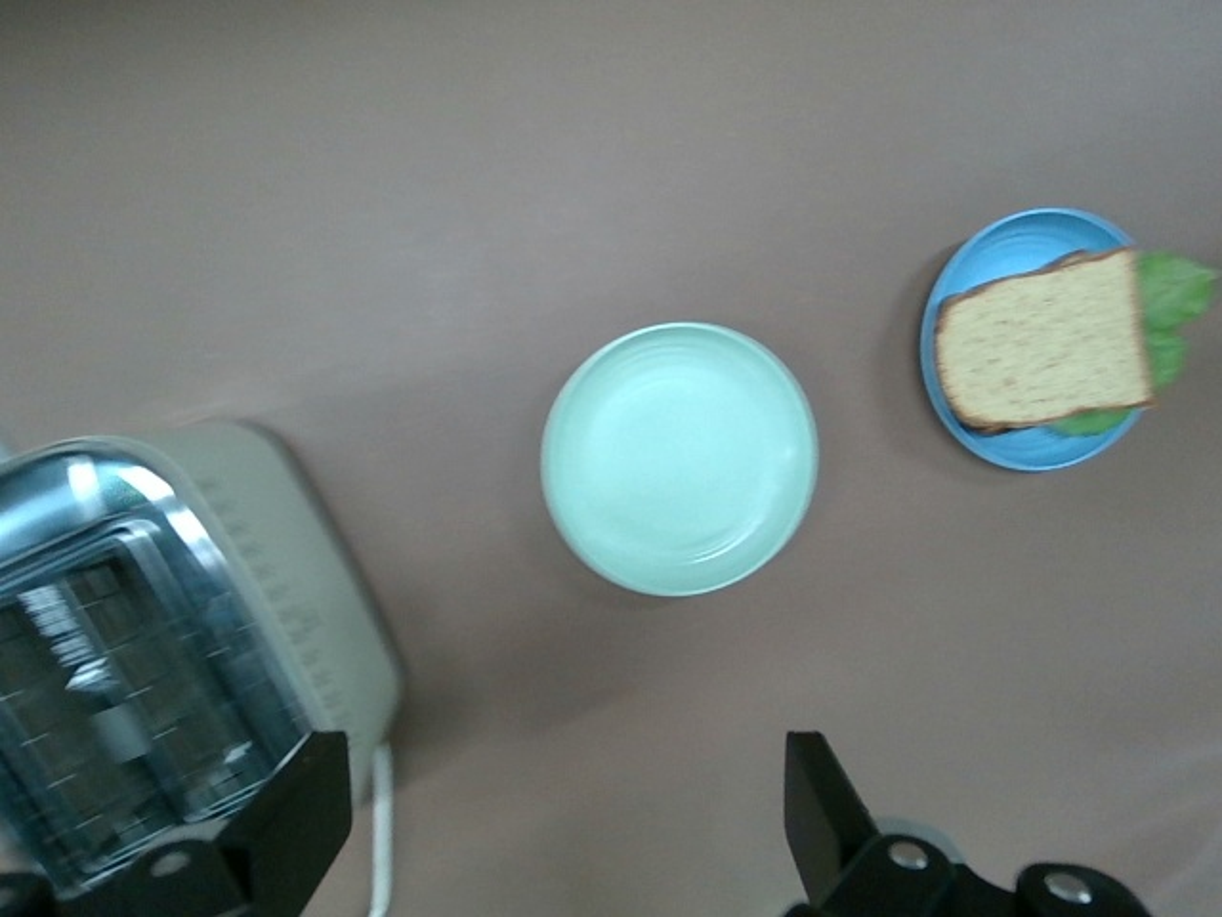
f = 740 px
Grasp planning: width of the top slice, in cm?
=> 14.9
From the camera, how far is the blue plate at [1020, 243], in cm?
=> 57.3
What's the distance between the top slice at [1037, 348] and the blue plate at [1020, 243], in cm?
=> 9.0
